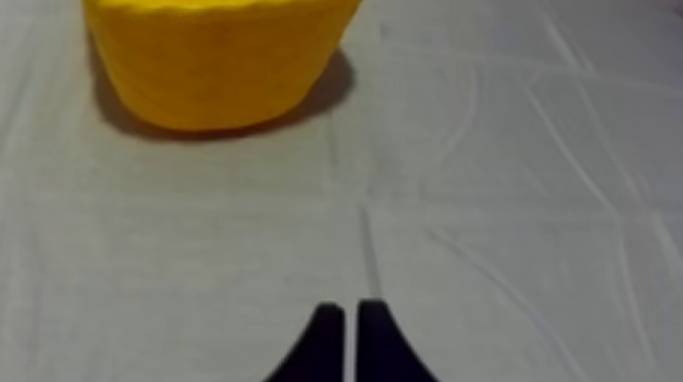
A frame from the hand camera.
> Figure out whether point <606, 335> or point <389, 61> is nearer the camera. Reply in plain English.
Out of point <389, 61> and point <606, 335>, closest to the camera is point <606, 335>.
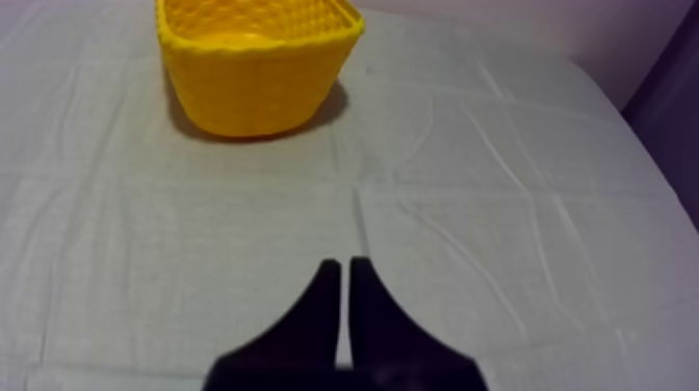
> Figure out whether point <630, 82> or point <344, 22> is nearer the camera. Reply in plain English.
Out of point <344, 22> and point <630, 82>, closest to the camera is point <344, 22>.
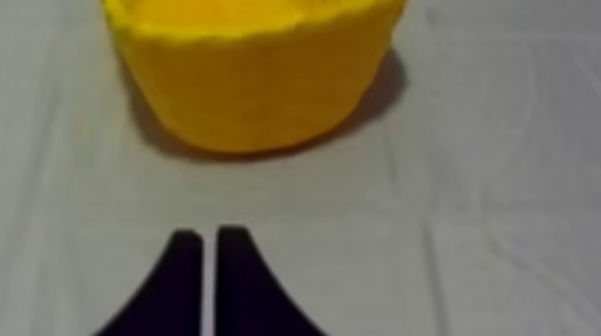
> Figure out whether point <586, 123> or point <290, 229> is nearer the camera. Reply in plain English.
Out of point <290, 229> and point <586, 123>, closest to the camera is point <290, 229>.
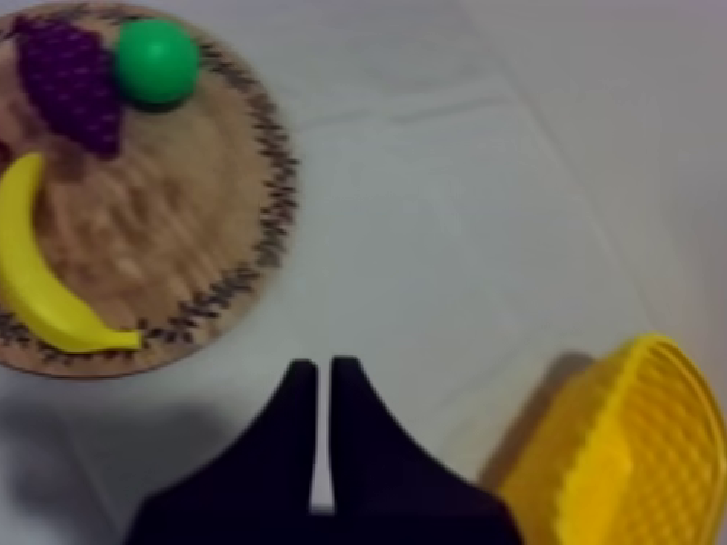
> Figure out whether point <66, 31> or point <679, 419> is nearer the camera. Reply in plain English.
Out of point <679, 419> and point <66, 31>, closest to the camera is point <66, 31>.
